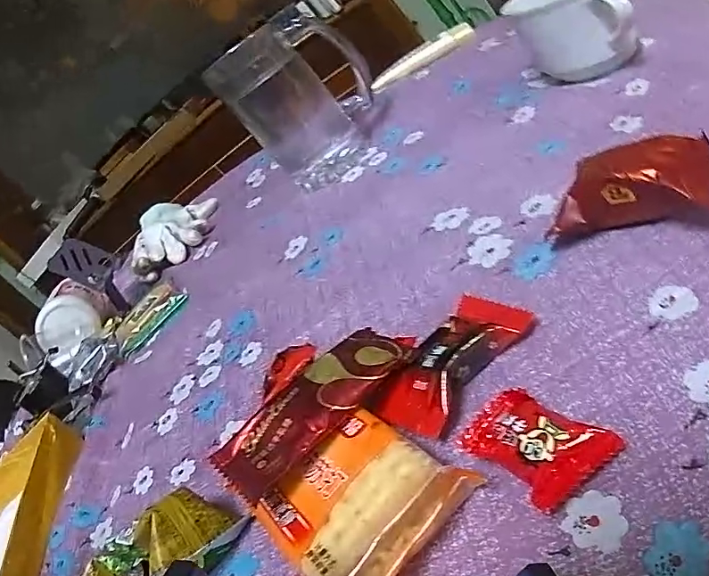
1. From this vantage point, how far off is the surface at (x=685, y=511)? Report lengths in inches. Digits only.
4.5
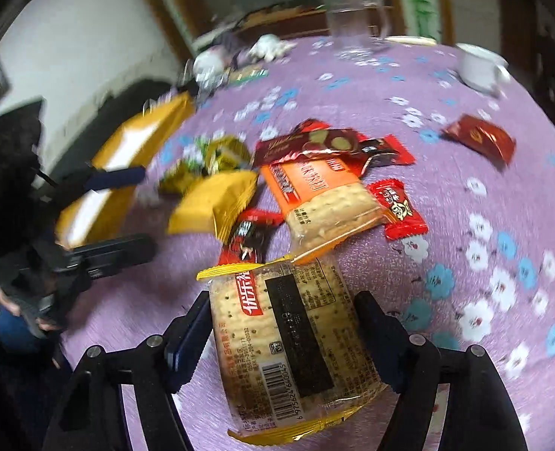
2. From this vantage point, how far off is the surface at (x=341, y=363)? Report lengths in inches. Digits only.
3.3
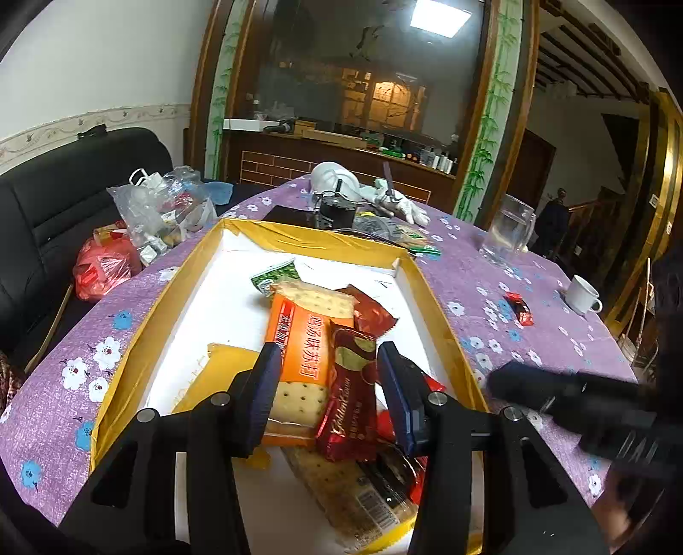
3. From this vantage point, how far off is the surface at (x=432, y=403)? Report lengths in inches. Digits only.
2.9
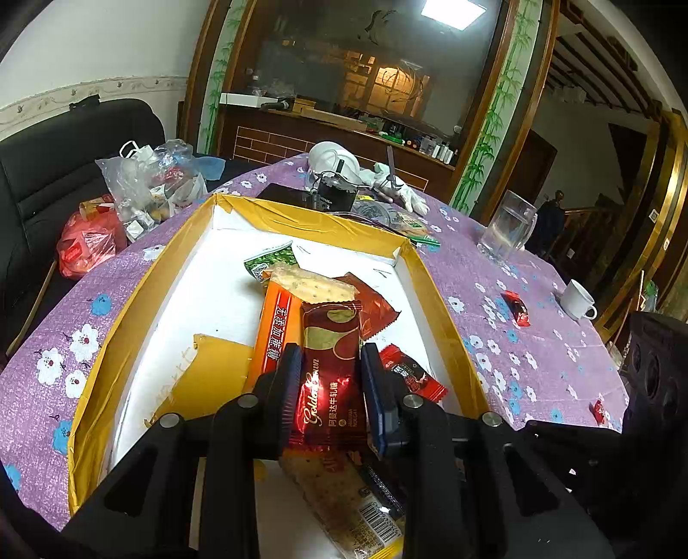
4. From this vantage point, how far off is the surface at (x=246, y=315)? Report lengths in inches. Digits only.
7.8
